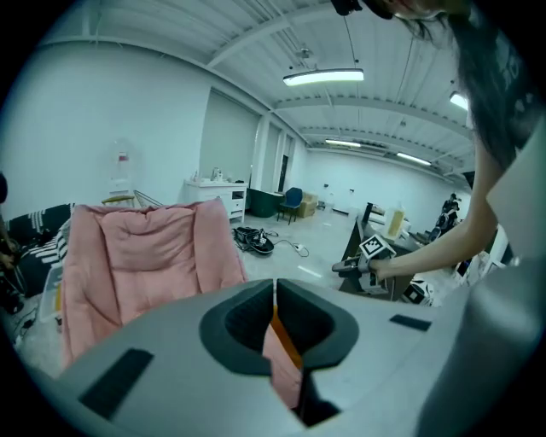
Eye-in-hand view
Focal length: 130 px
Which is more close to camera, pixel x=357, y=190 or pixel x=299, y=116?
pixel x=299, y=116
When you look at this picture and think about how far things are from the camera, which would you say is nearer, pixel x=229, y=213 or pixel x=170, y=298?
pixel x=170, y=298
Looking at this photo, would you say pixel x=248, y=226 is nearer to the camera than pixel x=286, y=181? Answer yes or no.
Yes.
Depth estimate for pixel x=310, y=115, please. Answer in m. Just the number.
2.94
